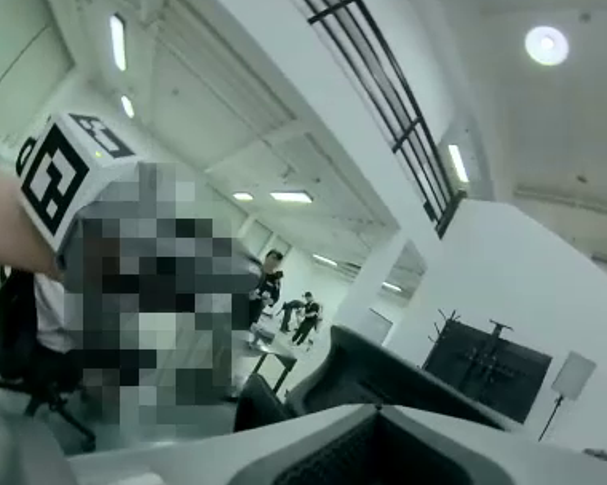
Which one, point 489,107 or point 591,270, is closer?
point 591,270

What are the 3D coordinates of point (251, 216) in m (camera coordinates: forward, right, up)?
(7.033, -1.451, 0.739)

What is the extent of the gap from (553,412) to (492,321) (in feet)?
3.464

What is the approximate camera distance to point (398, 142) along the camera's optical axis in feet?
8.090

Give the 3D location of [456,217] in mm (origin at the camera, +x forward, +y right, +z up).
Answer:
(3097, 2210, 440)

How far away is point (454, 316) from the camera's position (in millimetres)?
2322

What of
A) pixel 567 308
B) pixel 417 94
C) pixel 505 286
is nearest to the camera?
pixel 567 308

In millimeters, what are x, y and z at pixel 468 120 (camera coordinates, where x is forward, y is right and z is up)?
(3300, 2612, 2222)

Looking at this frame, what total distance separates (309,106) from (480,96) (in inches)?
130.00

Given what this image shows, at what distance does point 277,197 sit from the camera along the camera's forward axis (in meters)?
4.063

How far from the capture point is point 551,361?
1.292 metres

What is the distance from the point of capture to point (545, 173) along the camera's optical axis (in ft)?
12.011

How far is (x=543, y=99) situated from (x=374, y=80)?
360.3 centimetres

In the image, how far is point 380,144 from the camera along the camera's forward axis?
2.167m

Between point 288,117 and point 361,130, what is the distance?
86.8cm

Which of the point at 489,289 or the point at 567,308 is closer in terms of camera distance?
the point at 567,308

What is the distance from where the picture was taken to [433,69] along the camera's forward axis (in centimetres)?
278.4

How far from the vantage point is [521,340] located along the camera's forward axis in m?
1.629

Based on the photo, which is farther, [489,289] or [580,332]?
[489,289]

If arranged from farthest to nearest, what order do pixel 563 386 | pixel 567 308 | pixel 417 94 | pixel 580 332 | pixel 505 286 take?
pixel 417 94
pixel 505 286
pixel 567 308
pixel 580 332
pixel 563 386

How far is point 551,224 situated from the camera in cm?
420.0

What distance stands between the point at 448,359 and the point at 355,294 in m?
1.212

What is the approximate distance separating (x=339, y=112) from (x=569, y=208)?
6022 mm
